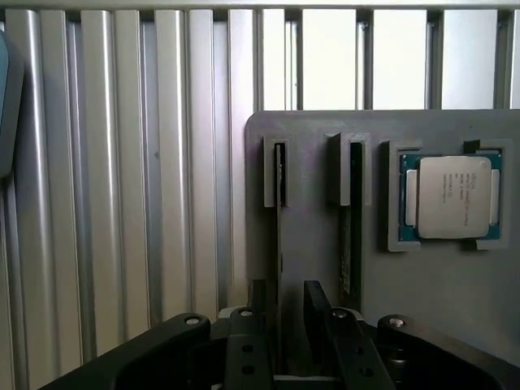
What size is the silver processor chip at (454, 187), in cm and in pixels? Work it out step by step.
Physical size ≈ 4.2 cm
Edge pixels: (454, 156), (454, 238)
Size in pixels = 238 - 156 = 82 px
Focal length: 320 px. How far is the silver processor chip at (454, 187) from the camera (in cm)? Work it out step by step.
Depth = focal length · physical size / size in pixels = 320 · 4.2 / 82 = 16.4 cm
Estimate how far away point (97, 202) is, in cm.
18.1
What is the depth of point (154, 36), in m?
0.18
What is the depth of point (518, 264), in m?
0.18
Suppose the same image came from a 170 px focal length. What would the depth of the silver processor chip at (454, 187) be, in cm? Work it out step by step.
Depth = focal length · physical size / size in pixels = 170 · 4.2 / 82 = 8.7 cm
